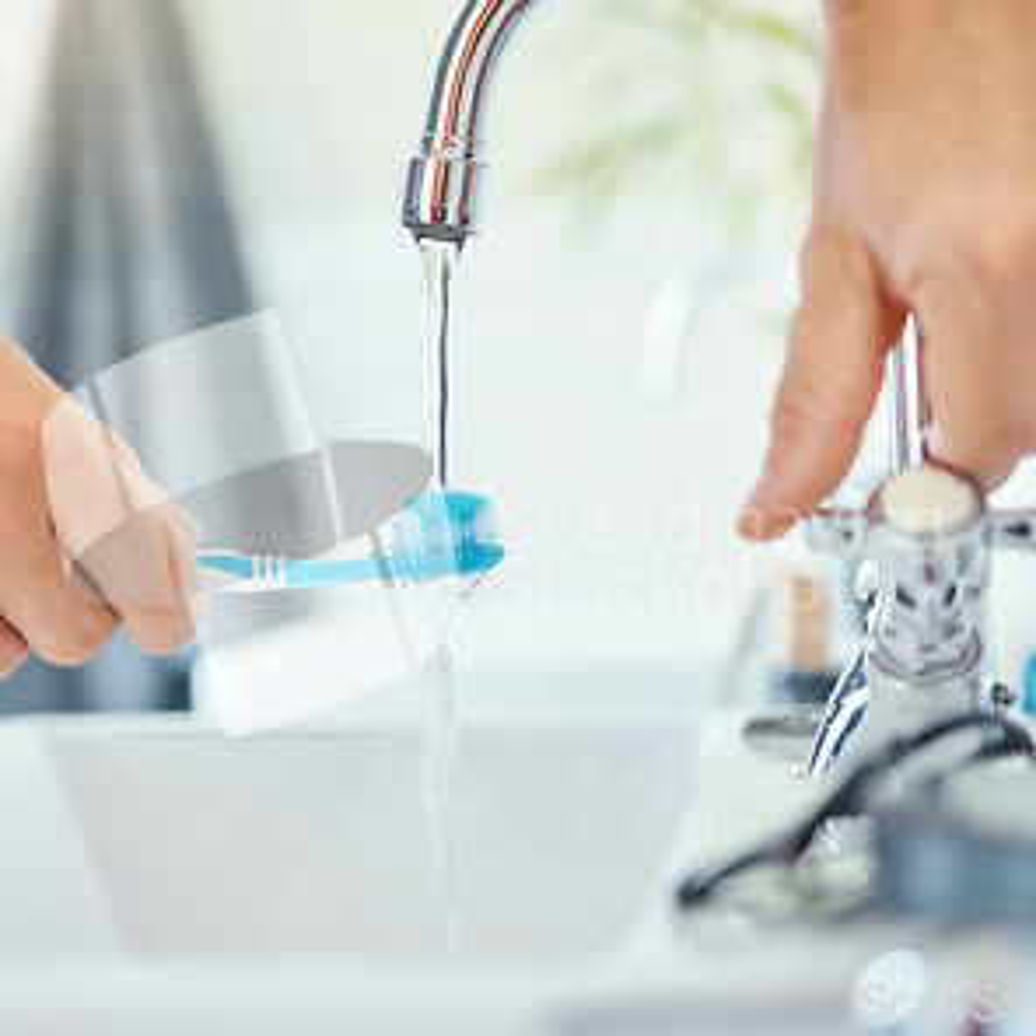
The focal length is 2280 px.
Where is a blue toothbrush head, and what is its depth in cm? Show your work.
Location: (446, 537)
Edges: (390, 547), (495, 526)
Size in the image = √((495 - 390)² + (547 - 526)²) = 107 px
True size ≈ 2.9 cm
Depth = focal length · true size / size in the image = 2280 · 2.9 / 107 = 61.8 cm
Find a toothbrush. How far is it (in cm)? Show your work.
Location: (407, 554)
Edges: (211, 586), (495, 530)
Size in the image = √((495 - 211)² + (586 - 530)²) = 289 px
True size ≈ 7.8 cm
Depth = focal length · true size / size in the image = 2280 · 7.8 / 289 = 61.5 cm
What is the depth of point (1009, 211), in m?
0.51
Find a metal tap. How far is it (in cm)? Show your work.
Location: (918, 607)
Edges: (883, 740), (950, 470)
Size in the image = √((950 - 883)² + (740 - 470)²) = 278 px
True size ≈ 7.0 cm
Depth = focal length · true size / size in the image = 2280 · 7.0 / 278 = 57.4 cm
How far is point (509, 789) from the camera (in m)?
0.80
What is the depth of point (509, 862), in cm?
79.3
